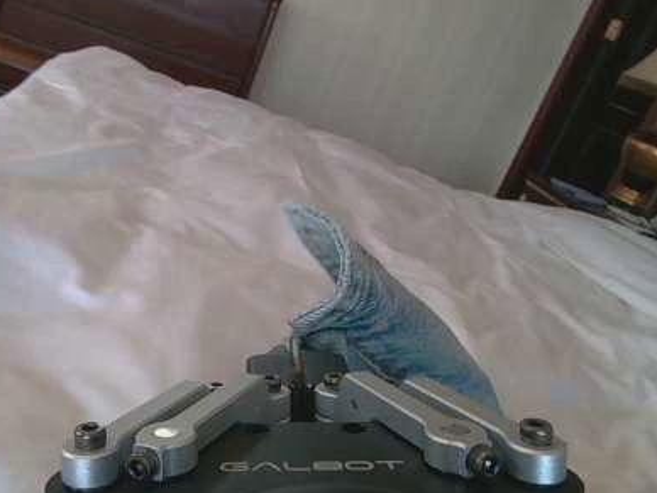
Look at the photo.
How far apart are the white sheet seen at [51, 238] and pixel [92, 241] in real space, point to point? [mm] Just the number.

39

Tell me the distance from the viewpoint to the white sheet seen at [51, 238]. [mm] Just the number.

522

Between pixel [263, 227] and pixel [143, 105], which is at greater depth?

pixel [143, 105]

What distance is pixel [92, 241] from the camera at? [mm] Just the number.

554

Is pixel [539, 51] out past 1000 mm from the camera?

yes

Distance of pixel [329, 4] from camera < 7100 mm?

yes

